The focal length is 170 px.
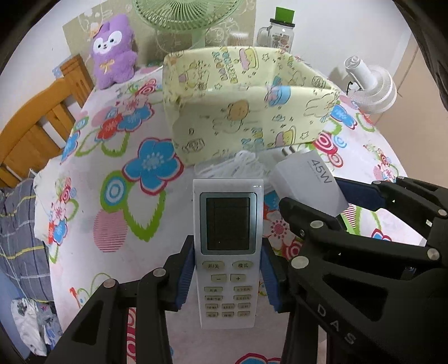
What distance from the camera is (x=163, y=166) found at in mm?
209

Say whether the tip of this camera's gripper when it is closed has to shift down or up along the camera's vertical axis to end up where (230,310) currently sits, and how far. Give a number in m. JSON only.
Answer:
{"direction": "down", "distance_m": 0.049}

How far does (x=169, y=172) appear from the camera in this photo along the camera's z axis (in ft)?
0.671

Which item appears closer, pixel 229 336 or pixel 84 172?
pixel 229 336

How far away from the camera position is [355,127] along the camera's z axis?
26.4 centimetres

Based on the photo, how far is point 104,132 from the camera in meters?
0.243

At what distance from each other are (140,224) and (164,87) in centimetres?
14.8

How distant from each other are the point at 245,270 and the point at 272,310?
0.275 ft

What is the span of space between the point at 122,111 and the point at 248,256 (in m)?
0.341

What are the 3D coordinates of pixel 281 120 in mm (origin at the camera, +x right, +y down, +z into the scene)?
(59, -82, 167)

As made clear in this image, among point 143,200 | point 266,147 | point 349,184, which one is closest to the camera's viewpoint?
point 349,184

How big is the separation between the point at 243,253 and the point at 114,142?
262 mm

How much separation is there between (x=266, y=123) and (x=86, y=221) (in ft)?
0.841

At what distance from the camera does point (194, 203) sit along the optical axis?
0.102 meters

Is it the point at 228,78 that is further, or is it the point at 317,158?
the point at 228,78

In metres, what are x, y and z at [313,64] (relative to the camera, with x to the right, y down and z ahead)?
(0.390, -0.587, 0.525)

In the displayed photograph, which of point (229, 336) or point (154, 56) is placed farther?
point (154, 56)

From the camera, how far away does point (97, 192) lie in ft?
0.628

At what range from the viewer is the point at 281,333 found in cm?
12.9

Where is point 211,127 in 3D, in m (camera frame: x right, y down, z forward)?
(-0.014, -0.065, 0.156)

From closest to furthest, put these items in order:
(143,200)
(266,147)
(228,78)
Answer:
(143,200)
(266,147)
(228,78)

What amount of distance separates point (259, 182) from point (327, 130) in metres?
0.241

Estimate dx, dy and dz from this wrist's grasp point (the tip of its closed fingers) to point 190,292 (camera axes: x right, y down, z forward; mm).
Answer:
(-34, 61, 18)

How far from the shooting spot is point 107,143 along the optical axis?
0.229 meters

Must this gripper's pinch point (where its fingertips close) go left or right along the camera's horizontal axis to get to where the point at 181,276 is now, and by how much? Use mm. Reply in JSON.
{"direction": "left", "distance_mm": 21}

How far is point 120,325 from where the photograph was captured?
0.048 metres

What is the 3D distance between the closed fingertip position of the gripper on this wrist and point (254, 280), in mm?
39
